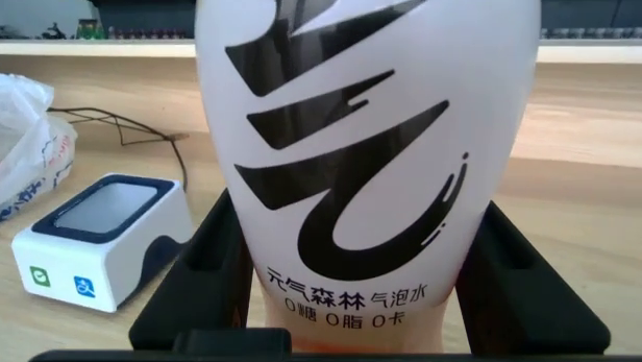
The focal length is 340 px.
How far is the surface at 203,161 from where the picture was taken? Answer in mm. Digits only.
543
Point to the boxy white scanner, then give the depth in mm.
101,239, 260 millimetres
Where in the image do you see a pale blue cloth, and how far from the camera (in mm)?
Not visible
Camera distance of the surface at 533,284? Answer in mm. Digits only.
73
